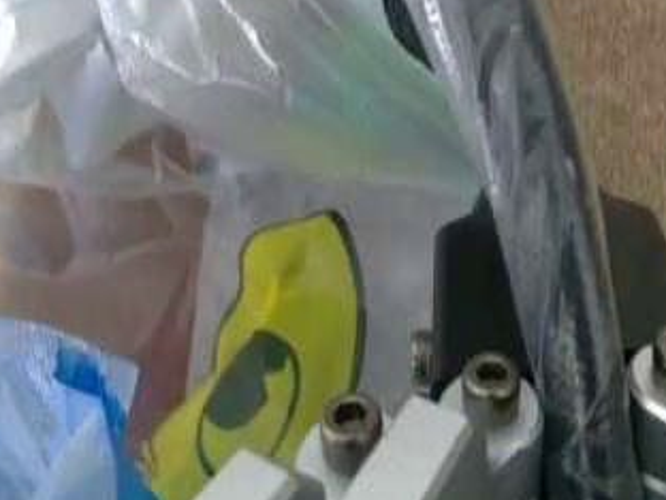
The z-distance from the camera to point 639,77 is 373 millimetres.
Of point 660,63 and point 641,471, the more distant from the viewpoint is point 660,63.
The range from the camera to point 641,129 is 369 millimetres.
Taking depth into account, point 660,63 and point 641,471 are 331 millimetres apart.
Point 641,103 lies at roughly 371 millimetres from the camera.
The Euclidean distance from point 639,77 to point 641,129 measures 23 millimetres.
